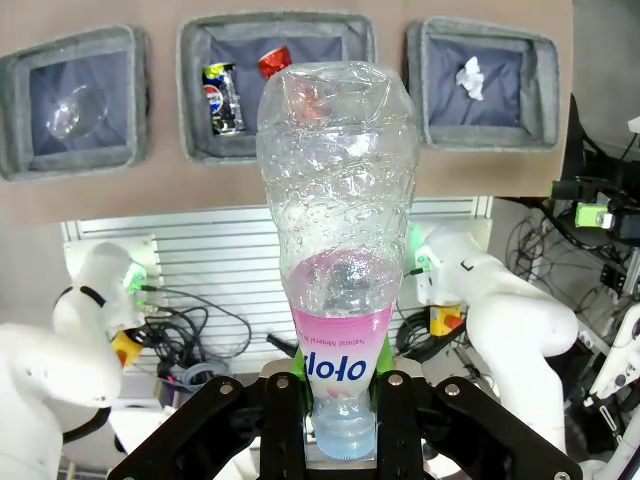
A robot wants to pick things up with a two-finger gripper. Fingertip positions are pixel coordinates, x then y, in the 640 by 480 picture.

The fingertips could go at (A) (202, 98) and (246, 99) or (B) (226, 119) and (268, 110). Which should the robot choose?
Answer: A

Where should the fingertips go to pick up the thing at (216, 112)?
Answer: [[204, 102], [245, 94]]

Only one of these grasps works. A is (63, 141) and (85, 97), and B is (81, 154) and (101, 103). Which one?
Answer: A

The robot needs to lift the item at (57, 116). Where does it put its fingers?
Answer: [[53, 101], [83, 141]]

